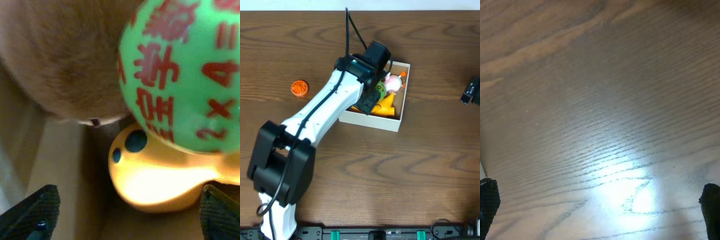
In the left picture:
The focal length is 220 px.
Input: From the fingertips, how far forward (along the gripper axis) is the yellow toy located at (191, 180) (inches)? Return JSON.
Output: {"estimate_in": 0.5}
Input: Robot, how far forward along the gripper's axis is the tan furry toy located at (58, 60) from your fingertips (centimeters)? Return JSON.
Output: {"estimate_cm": 1.8}
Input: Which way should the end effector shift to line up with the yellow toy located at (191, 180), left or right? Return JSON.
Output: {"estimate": "right"}
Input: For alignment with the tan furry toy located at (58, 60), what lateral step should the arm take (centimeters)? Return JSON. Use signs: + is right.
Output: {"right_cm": -2.6}
